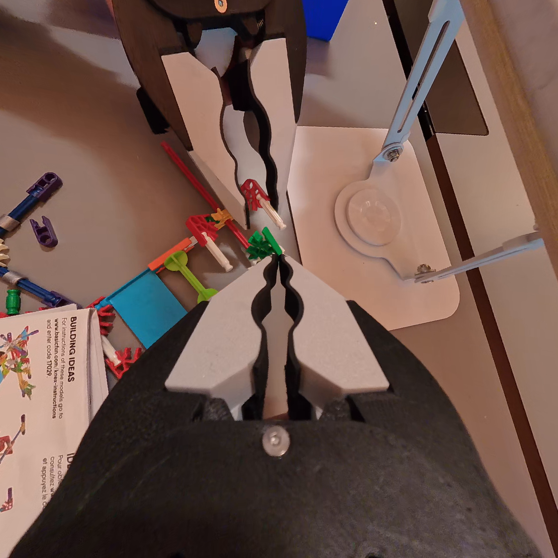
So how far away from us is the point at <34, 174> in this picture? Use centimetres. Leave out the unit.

19

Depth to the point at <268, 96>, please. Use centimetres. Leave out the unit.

14

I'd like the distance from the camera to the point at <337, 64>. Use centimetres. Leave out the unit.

29

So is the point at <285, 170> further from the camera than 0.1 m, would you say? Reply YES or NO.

YES

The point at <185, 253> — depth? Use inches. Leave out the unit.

8

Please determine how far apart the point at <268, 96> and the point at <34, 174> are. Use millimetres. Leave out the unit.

199

